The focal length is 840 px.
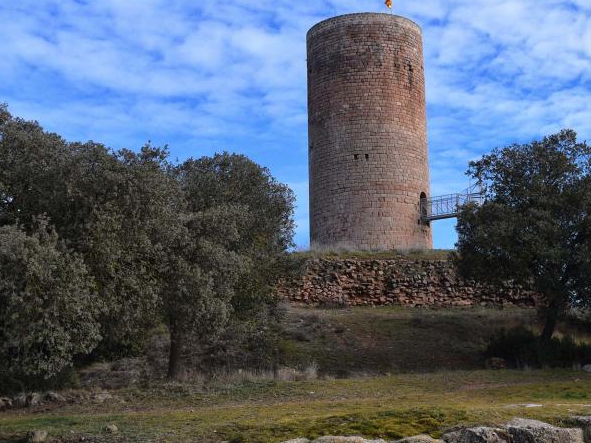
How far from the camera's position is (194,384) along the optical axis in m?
18.5

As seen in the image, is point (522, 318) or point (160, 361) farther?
point (522, 318)

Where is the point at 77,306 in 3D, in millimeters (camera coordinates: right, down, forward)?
(-3068, 1198, 12061)

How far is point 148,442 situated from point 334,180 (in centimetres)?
2210

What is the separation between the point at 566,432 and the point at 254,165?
1433 centimetres

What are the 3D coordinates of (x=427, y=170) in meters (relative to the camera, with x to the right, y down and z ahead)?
(5.44, -2.10, 34.30)

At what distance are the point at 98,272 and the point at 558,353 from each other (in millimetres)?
14225

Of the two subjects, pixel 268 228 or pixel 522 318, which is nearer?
pixel 268 228

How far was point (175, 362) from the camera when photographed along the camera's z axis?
2021 cm

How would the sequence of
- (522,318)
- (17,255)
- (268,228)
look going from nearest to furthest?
(17,255) < (268,228) < (522,318)

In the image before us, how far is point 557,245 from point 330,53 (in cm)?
1482

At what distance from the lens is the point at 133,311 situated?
13639 mm

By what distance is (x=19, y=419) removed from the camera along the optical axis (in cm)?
1551

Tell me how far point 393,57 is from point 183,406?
2097 centimetres

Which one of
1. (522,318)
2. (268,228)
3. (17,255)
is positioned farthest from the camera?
(522,318)

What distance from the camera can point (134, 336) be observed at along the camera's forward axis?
771 inches

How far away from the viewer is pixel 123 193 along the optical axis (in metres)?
13.2

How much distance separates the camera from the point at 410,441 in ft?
35.8

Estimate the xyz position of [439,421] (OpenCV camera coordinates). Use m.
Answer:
(2.03, 2.81, 11.74)

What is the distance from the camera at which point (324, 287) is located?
1195 inches

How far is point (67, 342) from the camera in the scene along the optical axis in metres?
12.2

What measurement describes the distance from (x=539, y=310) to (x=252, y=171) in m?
11.2

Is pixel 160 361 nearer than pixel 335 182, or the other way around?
pixel 160 361
